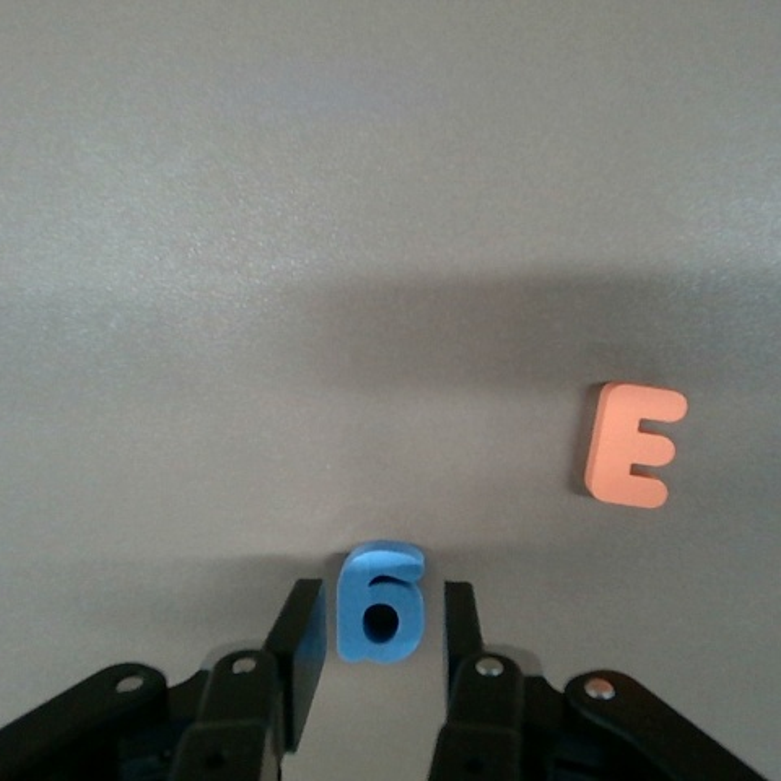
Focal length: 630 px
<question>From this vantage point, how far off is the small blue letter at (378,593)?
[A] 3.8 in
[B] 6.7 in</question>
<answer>[B]</answer>
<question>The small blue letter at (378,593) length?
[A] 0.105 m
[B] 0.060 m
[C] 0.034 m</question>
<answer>[C]</answer>
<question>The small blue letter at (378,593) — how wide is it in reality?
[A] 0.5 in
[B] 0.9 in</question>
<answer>[B]</answer>
